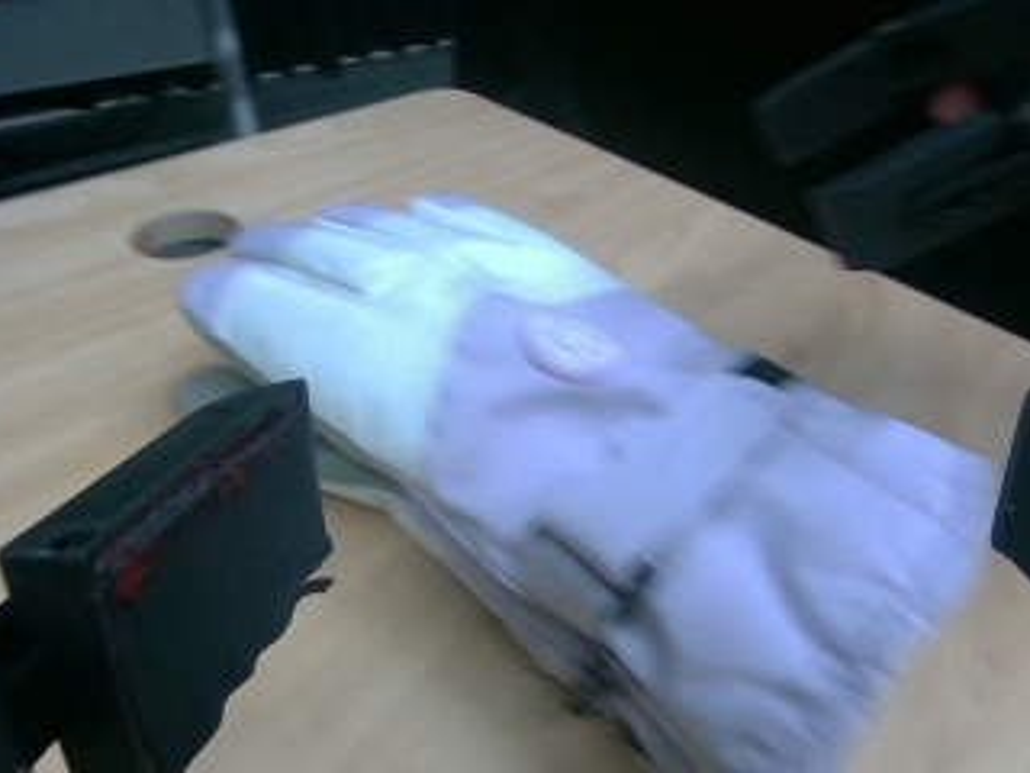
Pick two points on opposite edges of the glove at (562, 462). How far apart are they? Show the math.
Physical size ≈ 10.5 cm
Opposite edges: (490, 603), (647, 300)
Size in pixels = √((647 − 490)² + (603 − 300)²) = 341 px
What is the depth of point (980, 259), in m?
0.419
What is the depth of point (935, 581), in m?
0.156
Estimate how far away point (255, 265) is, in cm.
22.6
